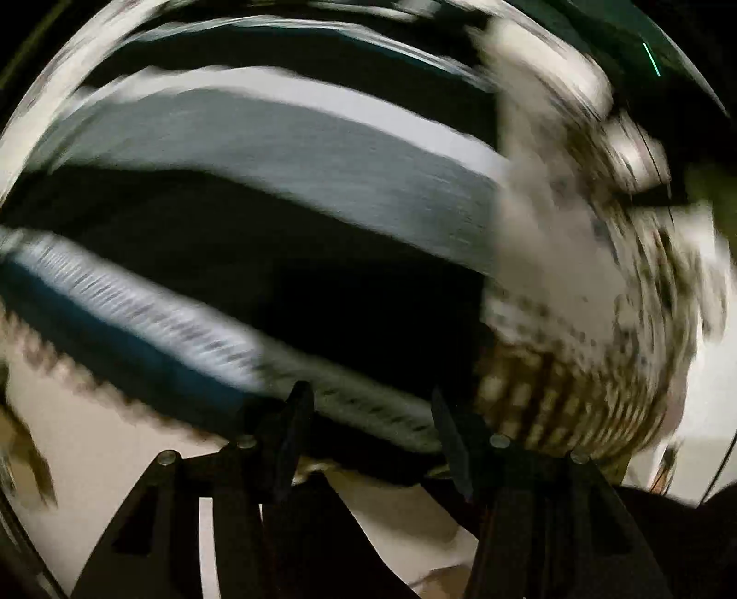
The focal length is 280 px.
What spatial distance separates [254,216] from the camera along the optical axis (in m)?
0.134

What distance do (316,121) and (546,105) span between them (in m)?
0.280

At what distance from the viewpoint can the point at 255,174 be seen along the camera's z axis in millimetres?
135

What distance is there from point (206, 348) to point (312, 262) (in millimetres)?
71

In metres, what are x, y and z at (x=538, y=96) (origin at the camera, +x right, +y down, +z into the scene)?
(0.195, -0.250, 0.216)

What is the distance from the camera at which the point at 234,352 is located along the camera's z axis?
0.417 ft

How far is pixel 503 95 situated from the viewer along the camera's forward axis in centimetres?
19.9

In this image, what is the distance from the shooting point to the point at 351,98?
6.09 inches

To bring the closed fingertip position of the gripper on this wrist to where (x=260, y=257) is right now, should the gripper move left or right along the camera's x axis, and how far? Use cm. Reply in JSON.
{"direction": "left", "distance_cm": 5.7}

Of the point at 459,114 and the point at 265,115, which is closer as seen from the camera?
the point at 265,115

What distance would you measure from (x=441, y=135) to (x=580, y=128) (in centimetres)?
25.2

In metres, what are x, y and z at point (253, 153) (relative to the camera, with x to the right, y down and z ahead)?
(-0.070, -0.091, 0.136)

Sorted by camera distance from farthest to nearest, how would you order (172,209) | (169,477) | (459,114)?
(459,114) > (172,209) > (169,477)

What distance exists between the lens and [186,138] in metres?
0.124

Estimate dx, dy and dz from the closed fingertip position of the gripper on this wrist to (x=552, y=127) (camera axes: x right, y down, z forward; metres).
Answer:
(0.197, -0.233, 0.082)

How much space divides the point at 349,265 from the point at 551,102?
34.0 centimetres

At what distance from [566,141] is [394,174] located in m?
0.236

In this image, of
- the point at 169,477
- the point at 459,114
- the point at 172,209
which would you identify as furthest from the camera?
the point at 459,114

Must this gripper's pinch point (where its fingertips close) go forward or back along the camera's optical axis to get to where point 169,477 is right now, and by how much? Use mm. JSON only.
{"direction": "back", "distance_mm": 77}

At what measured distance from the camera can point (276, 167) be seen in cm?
13.9

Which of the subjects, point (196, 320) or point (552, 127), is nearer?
point (196, 320)

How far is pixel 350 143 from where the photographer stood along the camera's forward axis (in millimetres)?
151

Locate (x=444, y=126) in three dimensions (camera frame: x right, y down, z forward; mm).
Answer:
(52, -135, 171)

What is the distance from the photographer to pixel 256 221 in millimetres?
134

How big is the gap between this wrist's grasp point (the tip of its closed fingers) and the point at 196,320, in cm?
9.4

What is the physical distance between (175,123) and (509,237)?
9.63 inches

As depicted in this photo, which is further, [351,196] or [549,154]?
[549,154]
